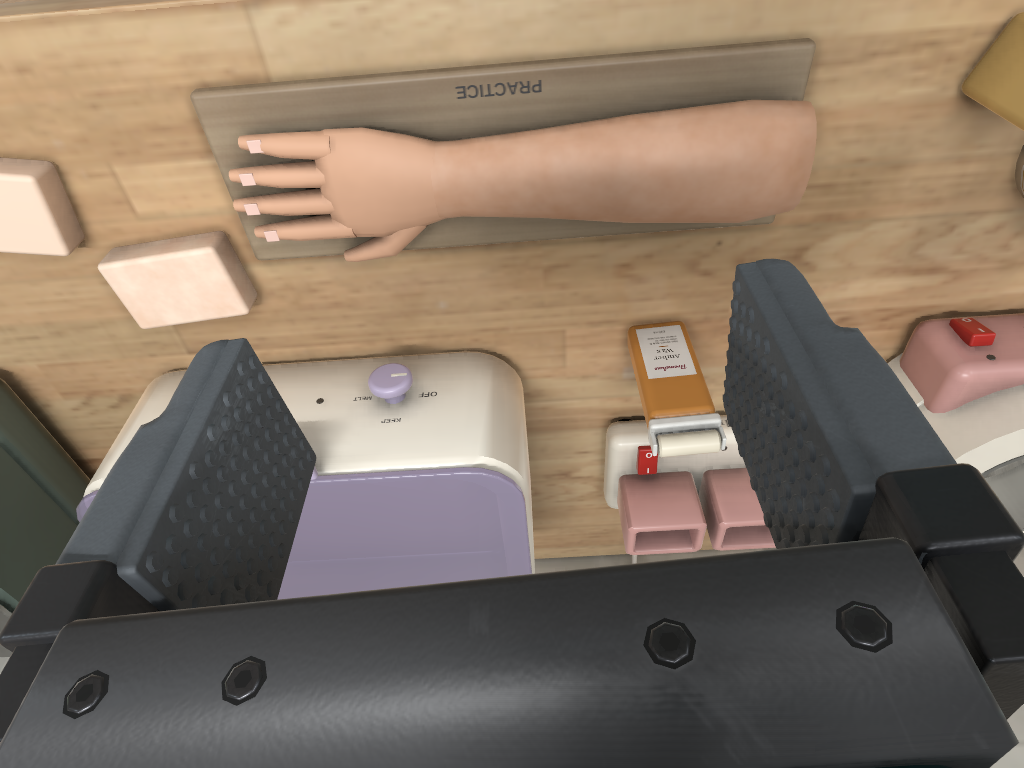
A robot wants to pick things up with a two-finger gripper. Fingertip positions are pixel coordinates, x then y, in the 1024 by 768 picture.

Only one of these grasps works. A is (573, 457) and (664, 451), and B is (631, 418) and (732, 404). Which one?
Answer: B

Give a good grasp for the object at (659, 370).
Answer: [[632, 434], [729, 395]]

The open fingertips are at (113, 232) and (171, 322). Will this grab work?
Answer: Yes

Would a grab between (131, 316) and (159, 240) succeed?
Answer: No

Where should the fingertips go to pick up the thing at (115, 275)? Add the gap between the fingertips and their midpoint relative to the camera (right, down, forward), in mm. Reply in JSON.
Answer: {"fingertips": [[204, 225], [257, 303]], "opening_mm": 71, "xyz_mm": [-211, -88, 466]}

